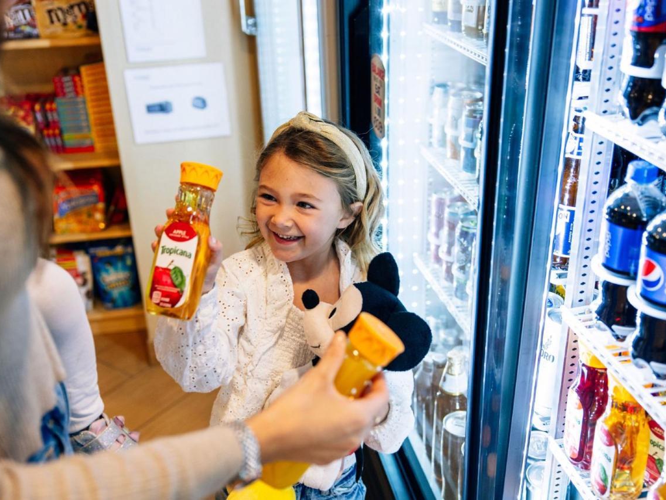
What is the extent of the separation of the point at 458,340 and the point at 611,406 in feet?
3.36

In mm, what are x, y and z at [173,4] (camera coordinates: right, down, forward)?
(-618, -947, 2655)

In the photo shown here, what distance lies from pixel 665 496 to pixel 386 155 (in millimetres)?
1206

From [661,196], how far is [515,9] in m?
0.40

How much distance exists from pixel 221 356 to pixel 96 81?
2033 millimetres

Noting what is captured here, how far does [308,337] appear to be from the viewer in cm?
143

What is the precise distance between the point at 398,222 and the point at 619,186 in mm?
928

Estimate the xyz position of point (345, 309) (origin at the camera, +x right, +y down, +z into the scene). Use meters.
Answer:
(0.03, 0.12, 1.39)

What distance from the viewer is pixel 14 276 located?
0.68 meters

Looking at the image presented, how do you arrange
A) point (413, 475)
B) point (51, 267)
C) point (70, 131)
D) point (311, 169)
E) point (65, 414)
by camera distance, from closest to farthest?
point (65, 414) < point (51, 267) < point (311, 169) < point (413, 475) < point (70, 131)

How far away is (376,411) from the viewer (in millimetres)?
923

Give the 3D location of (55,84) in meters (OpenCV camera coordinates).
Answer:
(-1.26, -0.76, 3.13)

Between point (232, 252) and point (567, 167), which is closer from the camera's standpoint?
point (567, 167)

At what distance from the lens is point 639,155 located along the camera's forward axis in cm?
105

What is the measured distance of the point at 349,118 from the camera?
6.87ft

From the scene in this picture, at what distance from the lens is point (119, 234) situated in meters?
3.26

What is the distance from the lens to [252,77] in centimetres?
288

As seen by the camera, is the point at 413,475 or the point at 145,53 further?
the point at 145,53

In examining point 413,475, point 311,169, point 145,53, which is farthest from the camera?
point 145,53

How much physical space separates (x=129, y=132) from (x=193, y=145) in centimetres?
26

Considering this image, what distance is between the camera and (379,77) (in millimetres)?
1954

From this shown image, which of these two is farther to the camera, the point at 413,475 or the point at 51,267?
the point at 413,475

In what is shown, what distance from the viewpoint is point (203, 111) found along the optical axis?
286 cm
